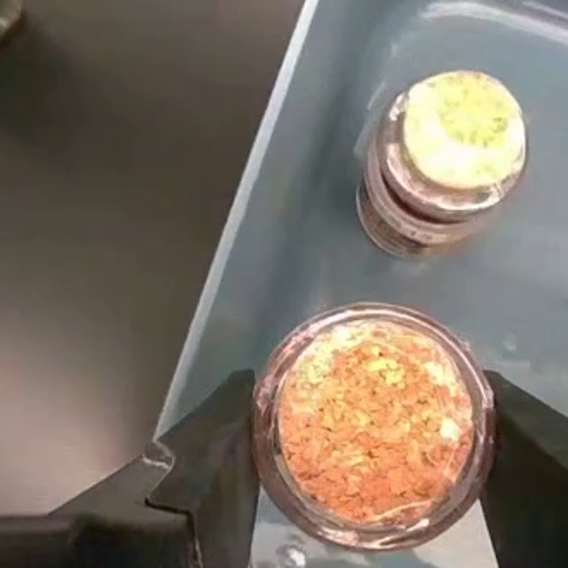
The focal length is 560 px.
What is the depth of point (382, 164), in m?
0.15
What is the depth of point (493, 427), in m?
0.09
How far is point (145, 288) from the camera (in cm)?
19.9
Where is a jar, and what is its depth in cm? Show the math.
Location: (376, 415)
Opposite edges: (373, 303), (373, 549)
Size in the image = 549 - 303 = 246 px
True size ~ 3.8 cm
Depth = focal length * true size / size in the image = 560 * 3.8 / 246 = 8.7 cm
